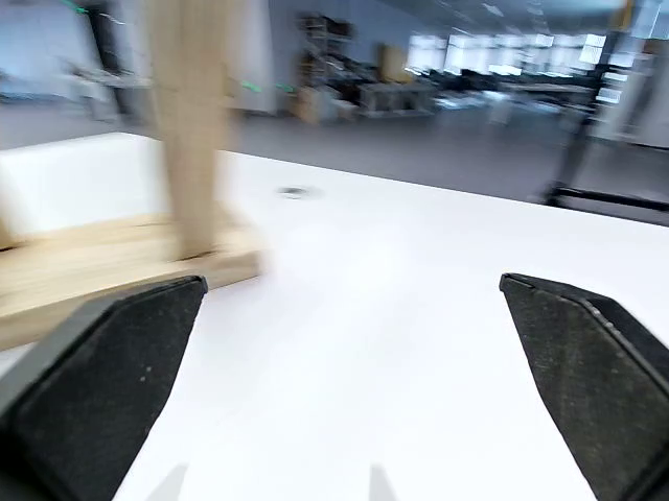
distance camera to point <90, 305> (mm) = 65
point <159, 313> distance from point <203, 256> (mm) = 195
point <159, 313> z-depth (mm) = 76
